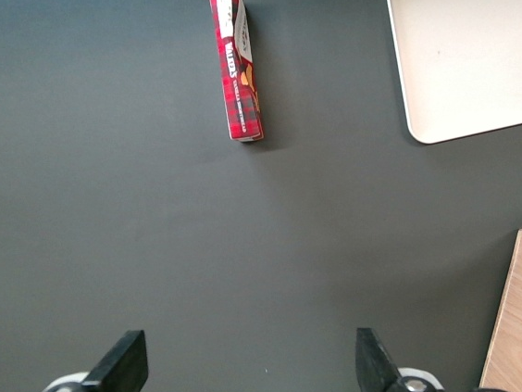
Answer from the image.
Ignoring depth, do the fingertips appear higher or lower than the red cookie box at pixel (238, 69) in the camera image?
lower

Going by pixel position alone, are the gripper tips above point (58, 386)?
yes

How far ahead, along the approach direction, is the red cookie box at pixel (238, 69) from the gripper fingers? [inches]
around 13.5 in

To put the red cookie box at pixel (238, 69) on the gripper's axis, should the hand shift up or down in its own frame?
up

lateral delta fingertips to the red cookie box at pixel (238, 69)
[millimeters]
left 34 mm

